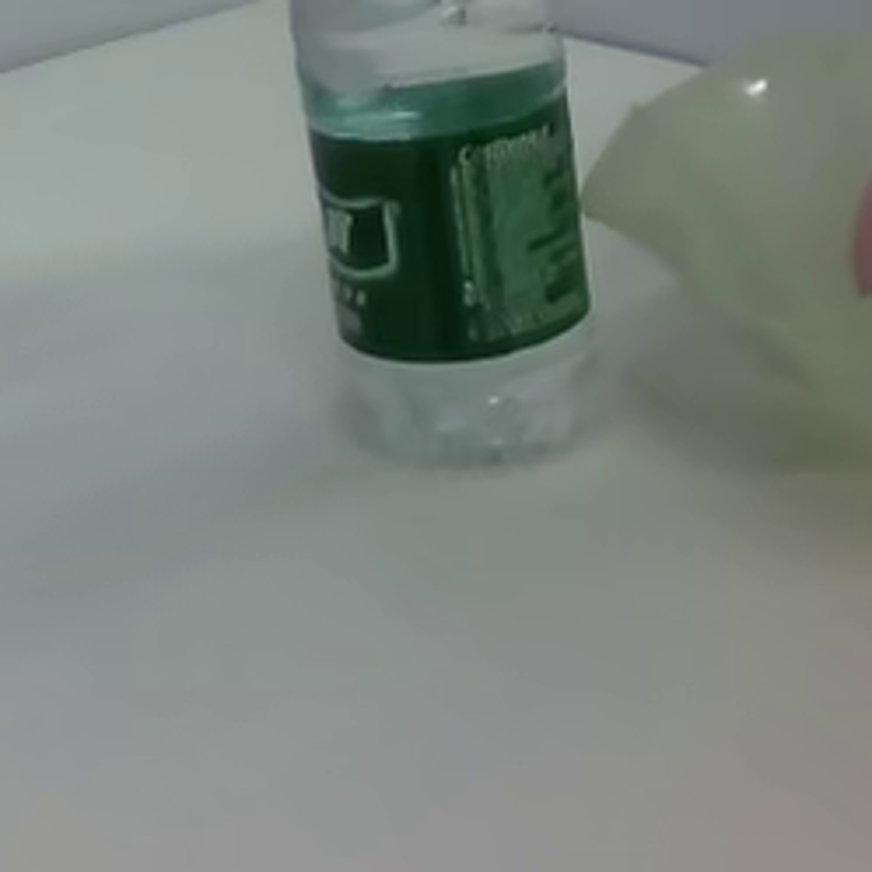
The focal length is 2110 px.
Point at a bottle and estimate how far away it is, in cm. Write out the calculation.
Location: (432, 64)
Opposite edges: (306, 88), (562, 51)
Span in pixels = √((562 - 306)² + (88 - 51)²) = 259 px
Real span ≈ 5.7 cm
Distance from the camera = focal length · real span / span in pixels = 2110 · 5.7 / 259 = 46.4 cm
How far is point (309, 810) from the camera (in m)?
0.375
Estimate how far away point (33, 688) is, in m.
0.430
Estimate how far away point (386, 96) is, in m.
0.463
